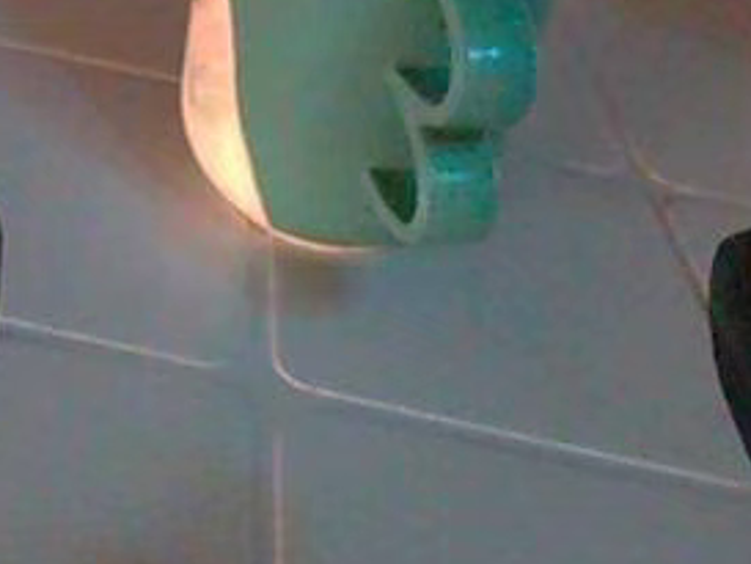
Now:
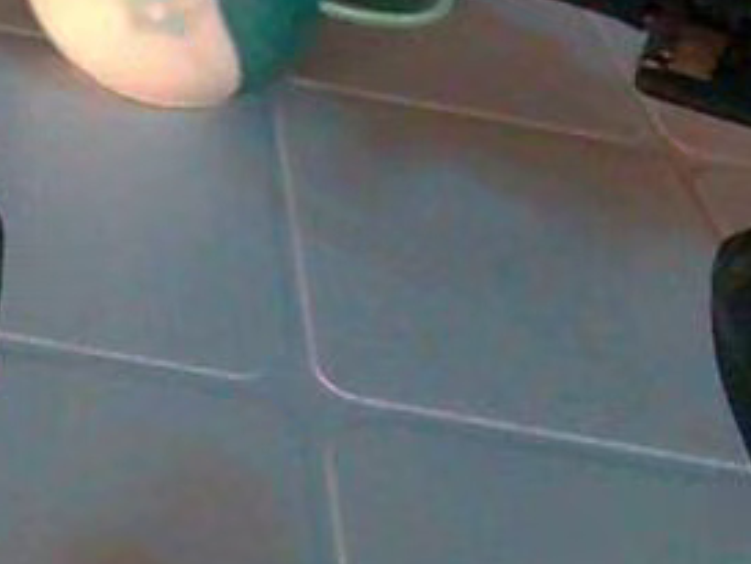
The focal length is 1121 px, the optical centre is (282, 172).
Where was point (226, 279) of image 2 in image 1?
[202, 277]
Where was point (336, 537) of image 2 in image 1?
[278, 510]
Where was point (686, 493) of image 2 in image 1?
[619, 491]
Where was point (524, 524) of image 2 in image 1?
[458, 509]
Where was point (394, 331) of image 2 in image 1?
[356, 331]
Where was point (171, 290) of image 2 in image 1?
[149, 284]
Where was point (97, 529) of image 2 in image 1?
[55, 489]
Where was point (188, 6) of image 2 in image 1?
moved
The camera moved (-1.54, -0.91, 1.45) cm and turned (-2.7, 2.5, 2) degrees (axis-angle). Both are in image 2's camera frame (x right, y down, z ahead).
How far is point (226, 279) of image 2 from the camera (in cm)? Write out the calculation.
In image 1: (202, 277)
Lens distortion: small
Without the rotation = (202, 277) rotated by (2.7, -2.5, -2) degrees = (156, 228)
Shift in x = 156 − 226 = -70 px
Pixels from centre = 156 − 282 = -126 px
Depth = (focal length × move right − pixels from centre × move ahead) / shift = (1121 × (-1.54) − (-126) × 1.45) / (-70) = (-1726.34 − (-182.7)) / (-70) = -1543.64 / (-70) = 22.1 cm
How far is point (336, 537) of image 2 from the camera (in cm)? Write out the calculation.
In image 1: (278, 510)
Lens distortion: small
Without the rotation = (278, 510) rotated by (2.7, -2.5, -2) degrees = (240, 454)
Shift in x = 240 − 336 = -96 px
Pixels from centre = 240 − 282 = -42 px
Depth = (focal length × move right − pixels from centre × move ahead) / shift = (1121 × (-1.54) − (-42) × 1.45) / (-96) = (-1726.34 − (-60.9)) / (-96) = -1665.44 / (-96) = 17.3 cm
